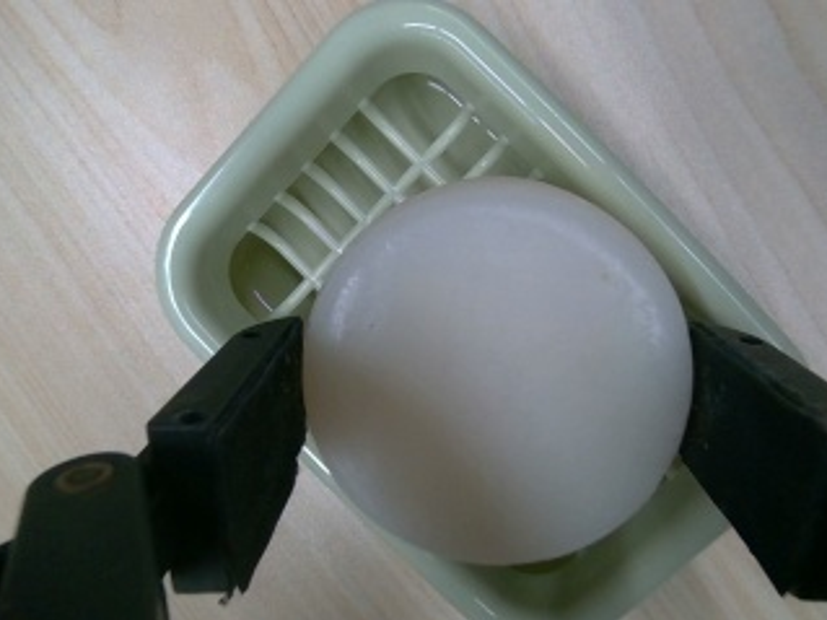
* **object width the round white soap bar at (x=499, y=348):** 5.4 cm.
